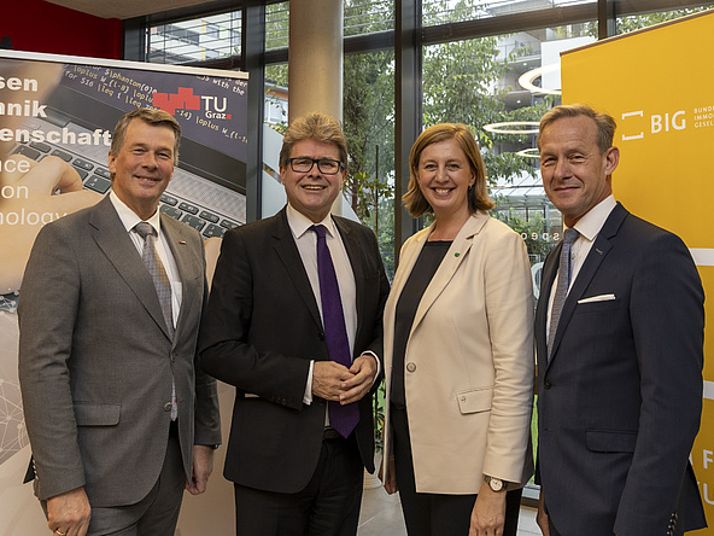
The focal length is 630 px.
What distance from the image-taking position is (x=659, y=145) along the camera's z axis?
2.14 metres

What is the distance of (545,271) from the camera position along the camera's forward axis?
1843 mm

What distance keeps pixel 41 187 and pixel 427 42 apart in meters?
3.21

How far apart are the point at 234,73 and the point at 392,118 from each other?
6.78 ft

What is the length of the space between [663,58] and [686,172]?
0.40 metres

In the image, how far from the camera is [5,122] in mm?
2709

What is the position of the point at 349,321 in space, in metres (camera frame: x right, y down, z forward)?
(-0.03, 0.17, 2.04)

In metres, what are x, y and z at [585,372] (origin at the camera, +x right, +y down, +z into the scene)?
(0.55, 0.25, 1.54)

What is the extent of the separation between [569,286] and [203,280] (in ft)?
3.89

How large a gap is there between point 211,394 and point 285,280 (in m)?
0.54

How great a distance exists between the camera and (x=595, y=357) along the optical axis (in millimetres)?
1533

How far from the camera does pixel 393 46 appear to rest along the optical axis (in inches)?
199

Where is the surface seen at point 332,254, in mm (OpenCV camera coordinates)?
(-83, -46, 2108)

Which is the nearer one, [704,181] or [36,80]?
[704,181]

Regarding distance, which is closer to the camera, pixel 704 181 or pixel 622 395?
pixel 622 395

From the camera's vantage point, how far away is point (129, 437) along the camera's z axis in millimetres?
1801

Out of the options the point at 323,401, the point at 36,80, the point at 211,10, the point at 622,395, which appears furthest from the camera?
the point at 211,10

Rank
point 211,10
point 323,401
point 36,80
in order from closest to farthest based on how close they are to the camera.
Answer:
point 323,401 → point 36,80 → point 211,10

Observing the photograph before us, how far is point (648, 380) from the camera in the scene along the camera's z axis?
1.44 m

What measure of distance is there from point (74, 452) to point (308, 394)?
0.65 metres

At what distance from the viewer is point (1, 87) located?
8.85 feet

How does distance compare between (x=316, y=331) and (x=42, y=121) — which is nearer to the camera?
(x=316, y=331)

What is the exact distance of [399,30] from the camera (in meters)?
4.82
